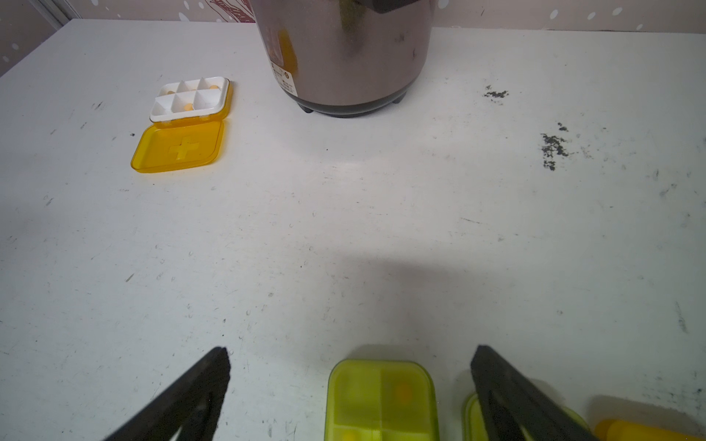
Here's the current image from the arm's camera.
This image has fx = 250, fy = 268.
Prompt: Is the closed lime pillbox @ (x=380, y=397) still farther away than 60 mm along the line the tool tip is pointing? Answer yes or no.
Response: no

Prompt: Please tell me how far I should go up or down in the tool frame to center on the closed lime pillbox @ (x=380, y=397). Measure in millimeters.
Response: down 82 mm

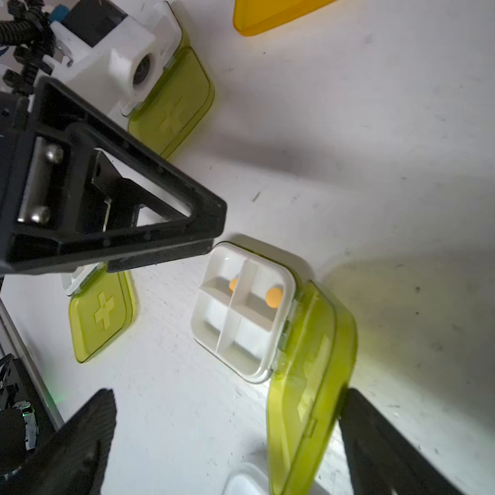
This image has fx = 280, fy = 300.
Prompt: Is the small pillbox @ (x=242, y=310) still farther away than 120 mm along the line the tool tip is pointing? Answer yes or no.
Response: no

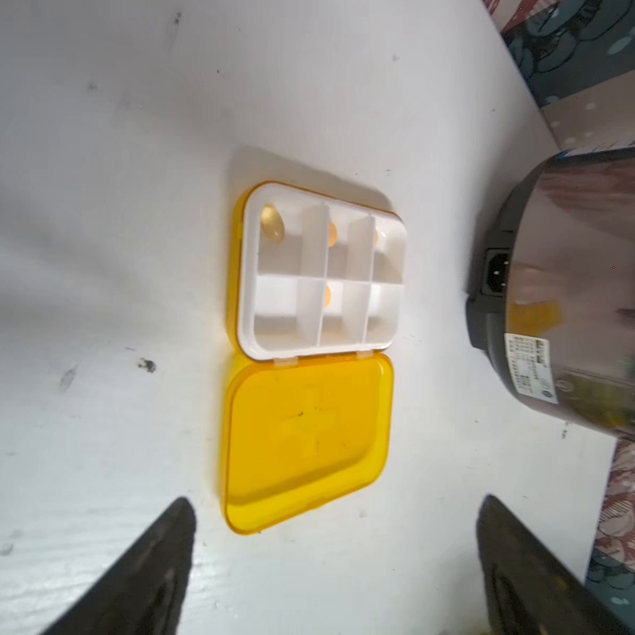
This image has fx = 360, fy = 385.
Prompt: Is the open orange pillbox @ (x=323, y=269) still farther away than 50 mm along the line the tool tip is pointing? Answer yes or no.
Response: yes

